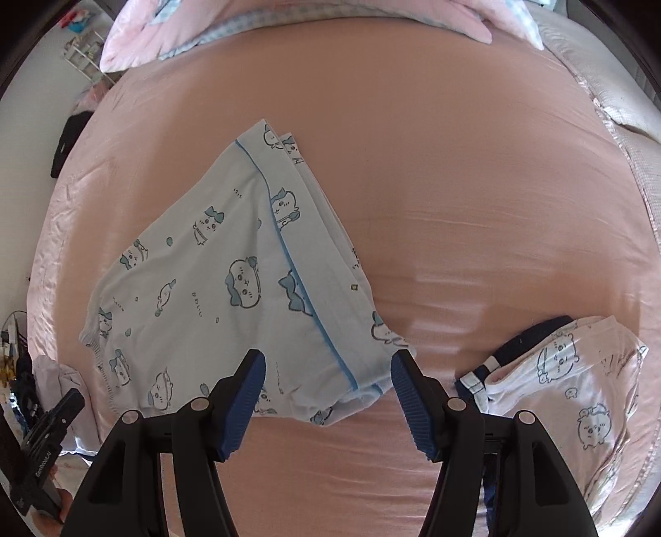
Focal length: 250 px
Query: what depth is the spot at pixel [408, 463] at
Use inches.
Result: 5.9 inches
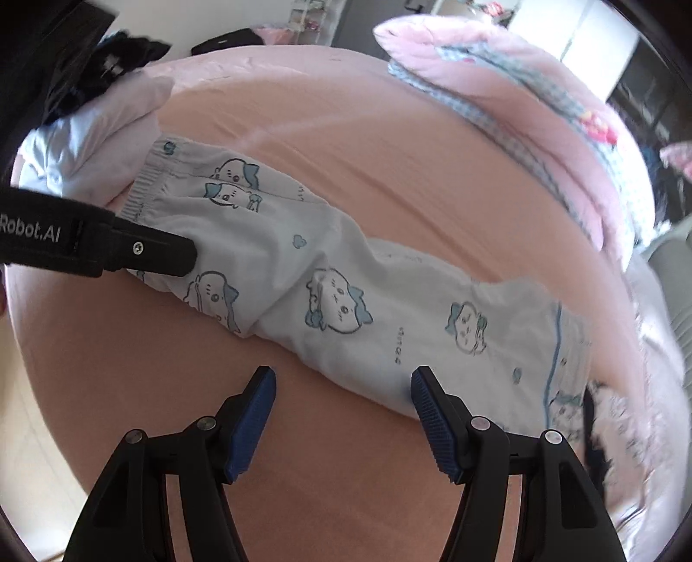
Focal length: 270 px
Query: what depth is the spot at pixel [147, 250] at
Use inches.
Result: 3.4 inches
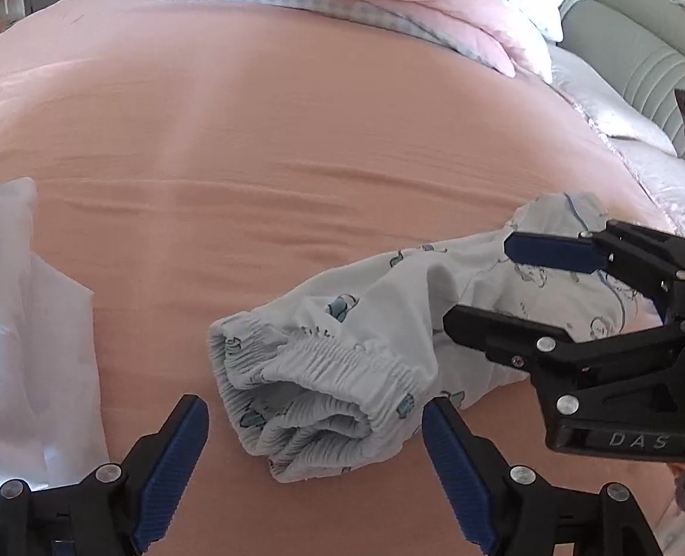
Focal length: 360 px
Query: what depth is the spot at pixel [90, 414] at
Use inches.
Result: 4.5 inches
